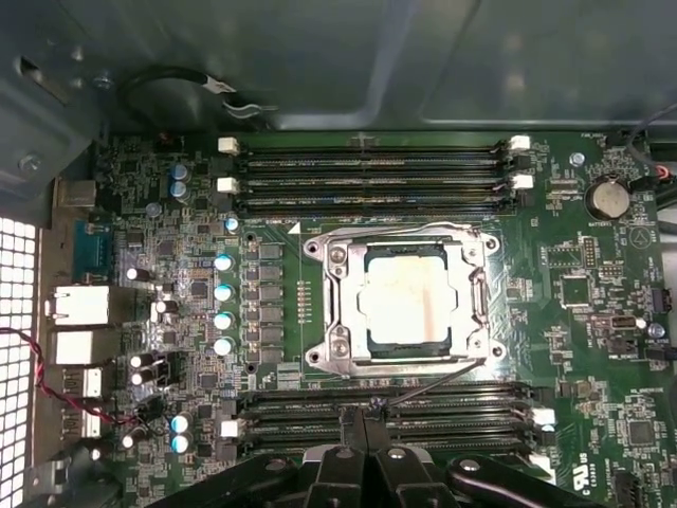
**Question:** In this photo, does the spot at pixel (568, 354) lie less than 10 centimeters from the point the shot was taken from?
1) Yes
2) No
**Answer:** 2) No

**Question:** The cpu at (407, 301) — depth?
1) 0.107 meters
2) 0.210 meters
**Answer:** 2) 0.210 meters

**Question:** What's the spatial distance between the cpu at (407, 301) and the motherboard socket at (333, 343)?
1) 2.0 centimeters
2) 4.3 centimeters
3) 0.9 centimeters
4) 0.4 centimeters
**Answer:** 2) 4.3 centimeters

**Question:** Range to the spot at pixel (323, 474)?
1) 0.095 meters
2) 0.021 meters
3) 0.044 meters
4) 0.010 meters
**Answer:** 1) 0.095 meters

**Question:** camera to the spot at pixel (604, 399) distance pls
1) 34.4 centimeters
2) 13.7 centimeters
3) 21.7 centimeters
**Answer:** 3) 21.7 centimeters

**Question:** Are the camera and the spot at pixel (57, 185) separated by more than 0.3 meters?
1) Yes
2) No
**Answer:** 2) No

